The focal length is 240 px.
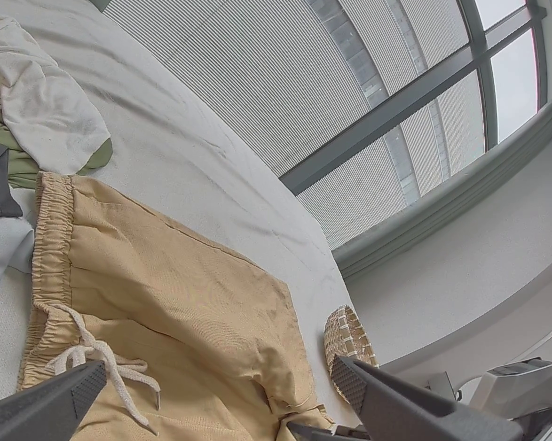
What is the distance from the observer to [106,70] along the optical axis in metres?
0.390

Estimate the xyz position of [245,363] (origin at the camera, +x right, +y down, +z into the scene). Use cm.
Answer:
(-2.5, 14.2, 21.7)

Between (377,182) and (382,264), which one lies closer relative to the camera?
(377,182)

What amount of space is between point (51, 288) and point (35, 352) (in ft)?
0.161

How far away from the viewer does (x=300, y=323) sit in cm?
50.9

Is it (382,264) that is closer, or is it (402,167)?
(402,167)

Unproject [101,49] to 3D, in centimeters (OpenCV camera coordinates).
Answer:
(-39.0, -43.6, 42.3)

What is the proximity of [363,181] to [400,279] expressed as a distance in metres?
0.900

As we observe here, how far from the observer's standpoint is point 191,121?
66.3 centimetres

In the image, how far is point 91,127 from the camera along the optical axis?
0.243m

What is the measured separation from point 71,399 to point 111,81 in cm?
54.6

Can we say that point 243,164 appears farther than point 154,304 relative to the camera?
Yes

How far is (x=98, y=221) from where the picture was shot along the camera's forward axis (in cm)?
17.0

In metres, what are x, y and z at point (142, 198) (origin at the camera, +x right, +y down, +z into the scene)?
(-0.178, -0.033, 0.296)

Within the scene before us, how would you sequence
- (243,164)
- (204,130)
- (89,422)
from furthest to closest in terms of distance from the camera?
(243,164)
(204,130)
(89,422)

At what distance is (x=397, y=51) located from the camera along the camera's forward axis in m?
1.188

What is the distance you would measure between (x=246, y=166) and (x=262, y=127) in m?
0.523

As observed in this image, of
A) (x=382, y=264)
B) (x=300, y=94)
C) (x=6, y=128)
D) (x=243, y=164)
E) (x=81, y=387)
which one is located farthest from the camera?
(x=382, y=264)

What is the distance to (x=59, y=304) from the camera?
11.9cm

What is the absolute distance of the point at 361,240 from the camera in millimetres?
1836

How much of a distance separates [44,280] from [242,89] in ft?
4.029

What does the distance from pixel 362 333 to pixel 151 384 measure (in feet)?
2.184

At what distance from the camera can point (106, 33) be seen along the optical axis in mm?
515
